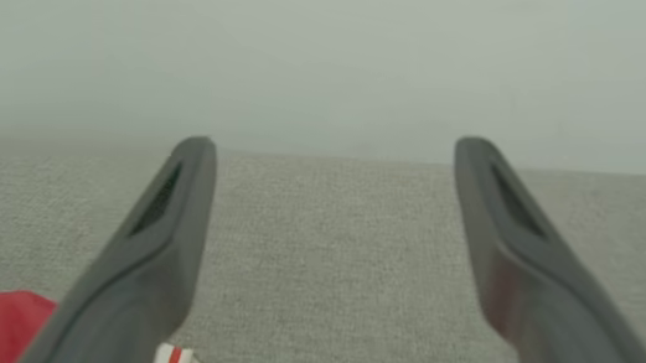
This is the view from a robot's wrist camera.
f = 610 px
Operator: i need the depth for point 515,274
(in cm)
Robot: 8.3 cm, roughly.
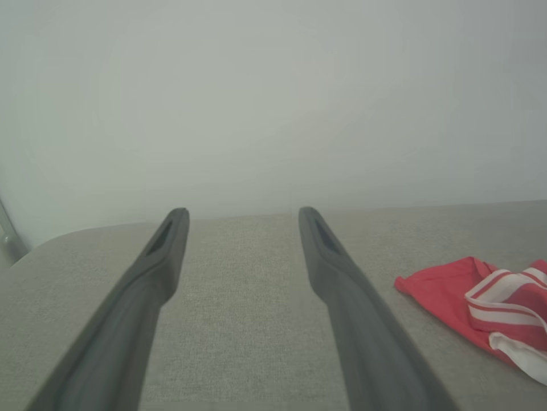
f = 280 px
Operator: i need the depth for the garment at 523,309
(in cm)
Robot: 23.4 cm, roughly.
